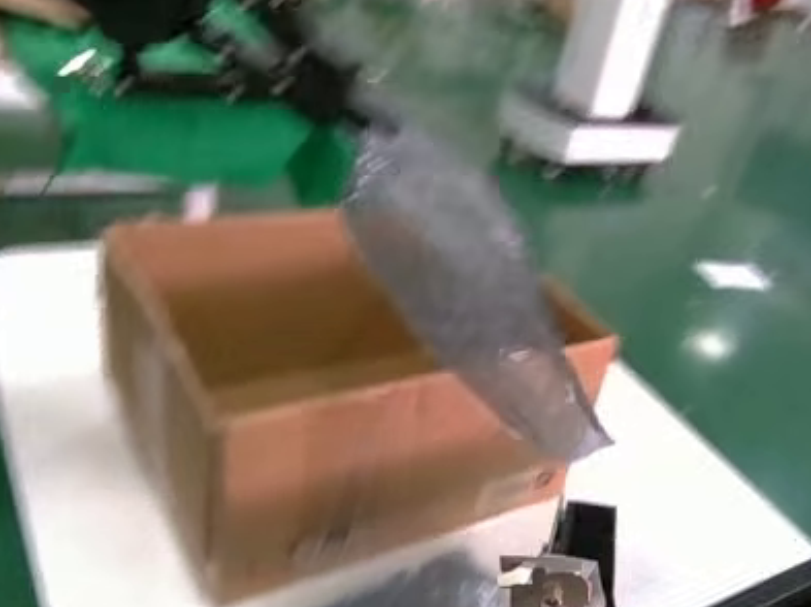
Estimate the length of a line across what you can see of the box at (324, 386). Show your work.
Physical span: about 28.7 cm
Edges: (268, 215), (379, 552)
Apparent span = sqrt((379 - 268)^2 + (552 - 215)^2) = 355 px
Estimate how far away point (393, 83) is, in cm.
388.2
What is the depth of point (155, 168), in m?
1.41
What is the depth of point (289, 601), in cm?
55.7
